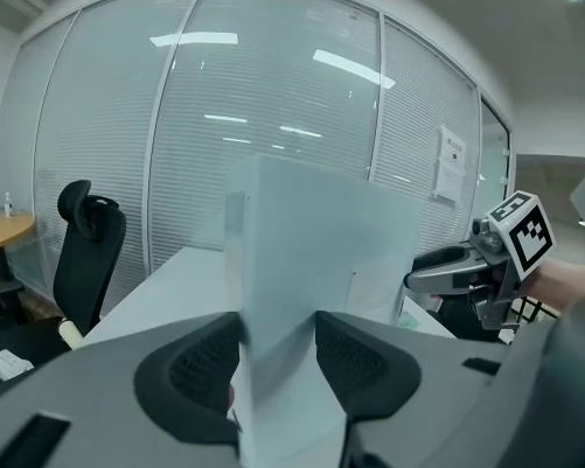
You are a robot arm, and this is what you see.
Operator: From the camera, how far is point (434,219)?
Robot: The camera's distance to point (434,219) comes out to 107.4 centimetres.
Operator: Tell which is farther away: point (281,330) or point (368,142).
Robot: Comparing how far point (281,330) and point (368,142) are from the camera, the farther is point (368,142).
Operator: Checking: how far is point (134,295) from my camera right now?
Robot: Along the camera's viewing axis, point (134,295) is 38.5 centimetres out.
